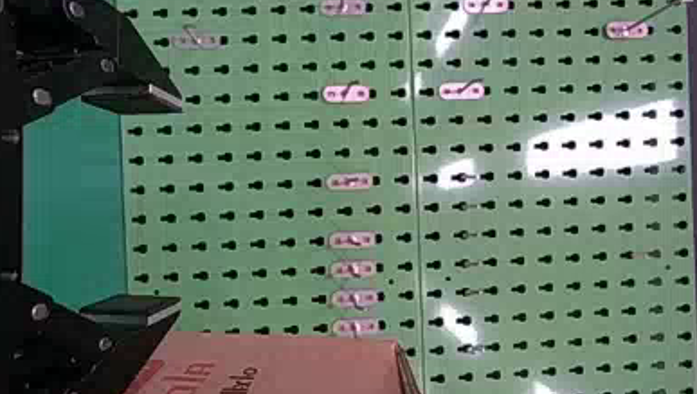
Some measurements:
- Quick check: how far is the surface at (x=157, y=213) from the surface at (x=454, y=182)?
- 511 millimetres
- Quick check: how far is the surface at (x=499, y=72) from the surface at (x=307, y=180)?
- 383 millimetres
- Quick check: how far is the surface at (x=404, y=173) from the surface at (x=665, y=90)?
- 487 millimetres
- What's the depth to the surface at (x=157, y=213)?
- 657 millimetres
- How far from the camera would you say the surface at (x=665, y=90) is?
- 687 millimetres
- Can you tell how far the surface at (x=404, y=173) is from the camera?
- 672 millimetres
